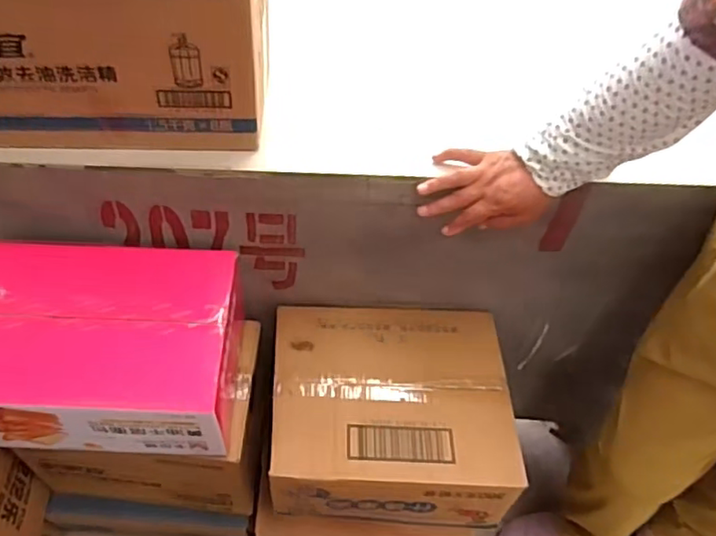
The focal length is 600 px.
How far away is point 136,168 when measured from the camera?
801 mm

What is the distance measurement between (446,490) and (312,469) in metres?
0.193

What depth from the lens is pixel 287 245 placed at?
35.61 inches

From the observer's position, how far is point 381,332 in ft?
3.254

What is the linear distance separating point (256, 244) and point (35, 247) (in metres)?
0.339

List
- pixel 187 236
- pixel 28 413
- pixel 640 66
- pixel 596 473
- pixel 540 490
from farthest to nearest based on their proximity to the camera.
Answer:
pixel 540 490
pixel 596 473
pixel 187 236
pixel 28 413
pixel 640 66

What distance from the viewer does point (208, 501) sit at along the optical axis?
40.79 inches

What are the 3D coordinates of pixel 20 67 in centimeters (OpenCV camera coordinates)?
(-41.5, -24.6, 69.6)

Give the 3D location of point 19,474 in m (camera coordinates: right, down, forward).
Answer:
(-0.583, 0.355, 0.965)

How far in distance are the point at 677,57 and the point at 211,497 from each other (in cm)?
91.6

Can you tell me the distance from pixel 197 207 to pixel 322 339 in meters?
0.294

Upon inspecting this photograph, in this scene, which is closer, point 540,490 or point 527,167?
point 527,167

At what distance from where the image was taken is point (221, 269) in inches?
33.97

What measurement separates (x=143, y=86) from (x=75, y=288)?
0.305m

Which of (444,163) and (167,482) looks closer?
(444,163)

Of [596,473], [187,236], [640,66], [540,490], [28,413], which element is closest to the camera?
[640,66]

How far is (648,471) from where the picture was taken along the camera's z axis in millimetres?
965

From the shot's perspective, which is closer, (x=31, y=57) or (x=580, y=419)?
(x=31, y=57)

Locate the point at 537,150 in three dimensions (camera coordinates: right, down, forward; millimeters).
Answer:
(215, -144, 772)

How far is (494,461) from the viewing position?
889mm

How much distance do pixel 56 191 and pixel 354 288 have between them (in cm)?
50.7

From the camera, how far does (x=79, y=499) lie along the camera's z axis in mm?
1105

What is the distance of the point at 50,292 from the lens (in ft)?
2.650
